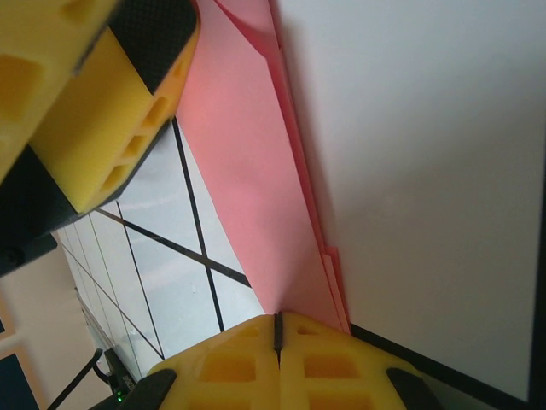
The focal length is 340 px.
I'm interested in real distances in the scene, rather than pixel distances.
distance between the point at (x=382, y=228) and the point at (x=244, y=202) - 42 millimetres
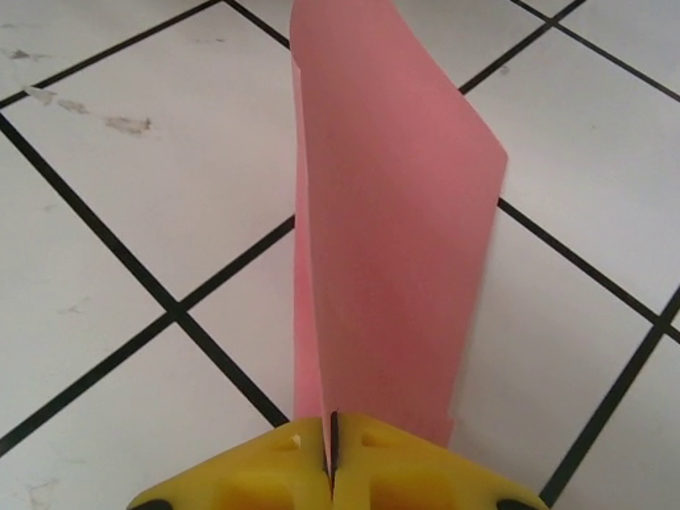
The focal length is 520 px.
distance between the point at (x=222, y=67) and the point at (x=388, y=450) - 158 millimetres
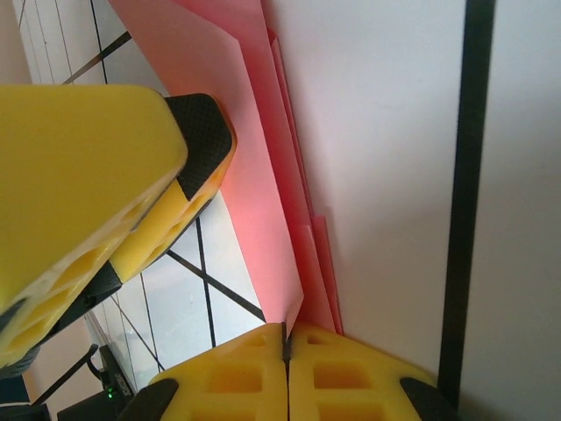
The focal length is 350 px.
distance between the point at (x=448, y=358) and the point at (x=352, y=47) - 59 millimetres
